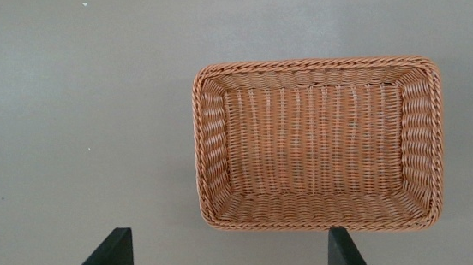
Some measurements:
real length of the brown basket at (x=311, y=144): 33.7 centimeters.
